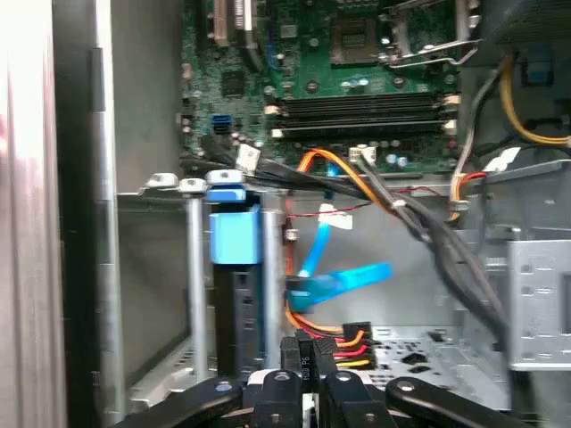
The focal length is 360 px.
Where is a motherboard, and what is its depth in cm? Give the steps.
Pixel: (288, 78)
Endpoints: (181, 86), (458, 86)
Size in pixels = 458 − 181 = 277 px
Physical size ≈ 24.5 cm
Depth = focal length × physical size ÷ size in pixels = 360 × 24.5 ÷ 277 = 31.8 cm
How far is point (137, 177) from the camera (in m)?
0.240
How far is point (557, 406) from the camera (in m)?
0.177
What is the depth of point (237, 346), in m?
0.185
